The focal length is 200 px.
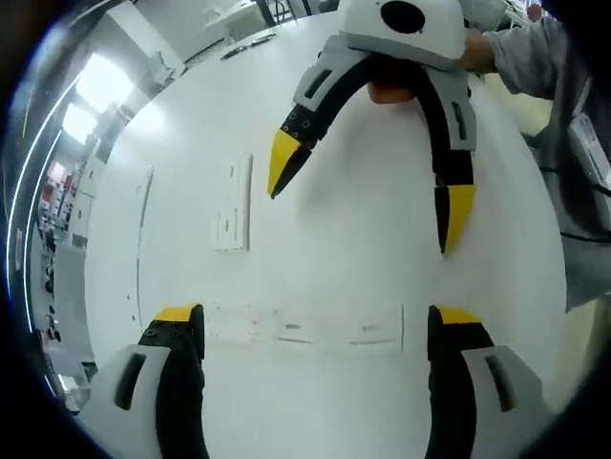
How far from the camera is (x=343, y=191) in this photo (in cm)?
17.3

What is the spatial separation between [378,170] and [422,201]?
0.156 feet

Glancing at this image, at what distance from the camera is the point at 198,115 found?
0.286 meters

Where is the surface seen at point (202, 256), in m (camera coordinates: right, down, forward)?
(-0.121, 0.037, 0.194)

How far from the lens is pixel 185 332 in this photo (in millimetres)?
67

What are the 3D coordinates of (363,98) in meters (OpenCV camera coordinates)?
(0.057, -0.144, 0.199)

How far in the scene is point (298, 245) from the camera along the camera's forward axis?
6.70 inches

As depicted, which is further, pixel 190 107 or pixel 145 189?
pixel 190 107

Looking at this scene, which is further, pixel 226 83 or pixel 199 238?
pixel 226 83

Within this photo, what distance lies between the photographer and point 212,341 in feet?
0.536

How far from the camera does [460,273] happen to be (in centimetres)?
12.8

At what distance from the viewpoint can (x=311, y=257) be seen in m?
0.164

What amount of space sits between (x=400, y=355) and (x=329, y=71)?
21.7cm

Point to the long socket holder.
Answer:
(304,325)

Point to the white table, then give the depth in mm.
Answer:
(363, 249), 156 mm

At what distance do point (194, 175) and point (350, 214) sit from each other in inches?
8.37

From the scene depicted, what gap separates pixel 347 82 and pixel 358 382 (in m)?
0.230

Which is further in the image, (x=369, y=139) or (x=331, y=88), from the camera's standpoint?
(x=369, y=139)

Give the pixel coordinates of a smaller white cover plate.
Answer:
(232, 204)

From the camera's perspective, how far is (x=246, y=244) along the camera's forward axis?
0.183 metres
